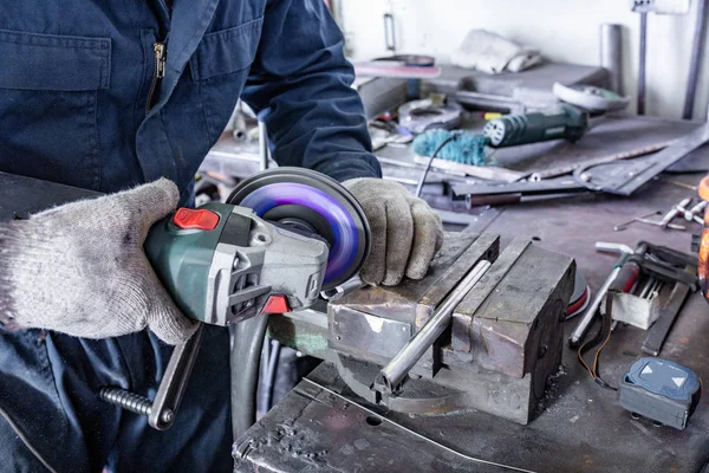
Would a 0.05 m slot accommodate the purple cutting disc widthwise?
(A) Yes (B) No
(B)
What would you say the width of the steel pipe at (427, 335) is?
0.018 m.
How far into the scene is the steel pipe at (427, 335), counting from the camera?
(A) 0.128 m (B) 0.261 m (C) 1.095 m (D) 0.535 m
(C)
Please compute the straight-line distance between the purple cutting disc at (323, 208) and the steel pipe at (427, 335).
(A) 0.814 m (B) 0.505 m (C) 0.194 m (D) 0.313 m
(C)
